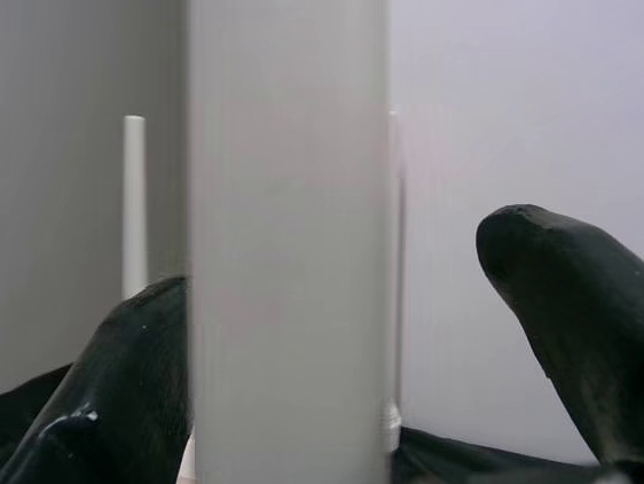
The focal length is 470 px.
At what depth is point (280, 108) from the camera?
64 mm

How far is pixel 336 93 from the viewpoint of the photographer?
64mm

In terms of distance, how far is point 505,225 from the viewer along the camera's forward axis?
0.281ft

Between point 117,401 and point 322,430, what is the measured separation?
2.9 cm

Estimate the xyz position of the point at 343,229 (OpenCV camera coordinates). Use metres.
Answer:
(0.003, -0.002, 0.067)

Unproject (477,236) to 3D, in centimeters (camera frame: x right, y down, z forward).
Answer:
(3.2, -0.1, 9.8)

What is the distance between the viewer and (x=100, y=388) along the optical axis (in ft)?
0.199

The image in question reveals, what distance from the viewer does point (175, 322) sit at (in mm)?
76

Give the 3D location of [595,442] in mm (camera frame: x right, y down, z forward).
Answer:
(39, 28, 68)

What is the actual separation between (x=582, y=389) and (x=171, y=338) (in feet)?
0.206

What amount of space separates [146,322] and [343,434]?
0.114 ft

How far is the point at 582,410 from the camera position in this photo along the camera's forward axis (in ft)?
0.228

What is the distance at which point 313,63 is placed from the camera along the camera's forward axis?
2.48 inches

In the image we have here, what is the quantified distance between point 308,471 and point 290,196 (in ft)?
0.132

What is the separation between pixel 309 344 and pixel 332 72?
3.8 centimetres

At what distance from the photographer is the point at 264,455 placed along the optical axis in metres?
0.069

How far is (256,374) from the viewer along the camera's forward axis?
66 mm
